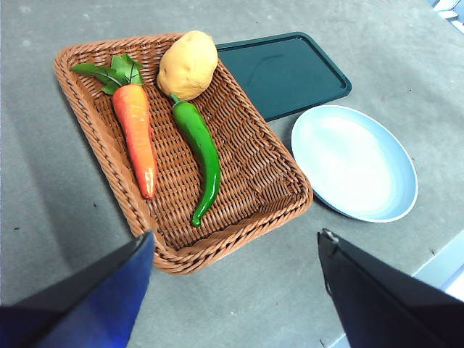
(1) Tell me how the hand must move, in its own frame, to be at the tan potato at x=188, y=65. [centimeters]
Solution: 6.0 cm to the left, 5.5 cm up and 31.5 cm forward
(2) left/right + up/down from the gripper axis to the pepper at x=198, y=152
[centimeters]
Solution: 4.7 cm to the left and 4.1 cm down
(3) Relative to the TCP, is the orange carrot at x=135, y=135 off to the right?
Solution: no
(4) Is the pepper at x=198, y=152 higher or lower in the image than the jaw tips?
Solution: higher
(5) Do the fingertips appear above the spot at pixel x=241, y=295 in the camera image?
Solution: yes
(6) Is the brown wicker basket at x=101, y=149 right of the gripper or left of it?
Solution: left
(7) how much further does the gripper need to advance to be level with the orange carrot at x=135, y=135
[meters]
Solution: approx. 0.251 m
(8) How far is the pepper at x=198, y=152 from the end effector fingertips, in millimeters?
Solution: approx. 275 mm
